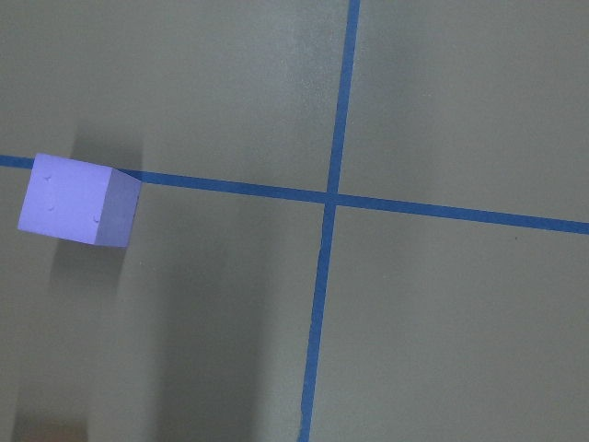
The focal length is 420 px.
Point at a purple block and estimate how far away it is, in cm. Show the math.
Position in the image: (80, 202)
Opposite edges: (72, 239), (88, 163)
Size in the image = sqrt((88 - 72)^2 + (239 - 163)^2) = 78 px
Physical size: about 5.9 cm
Distance from the camera = focal length * physical size / size in the image = 420 * 5.9 / 78 = 31.8 cm
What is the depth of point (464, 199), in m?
0.376
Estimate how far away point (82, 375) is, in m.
0.365
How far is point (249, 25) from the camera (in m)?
0.396
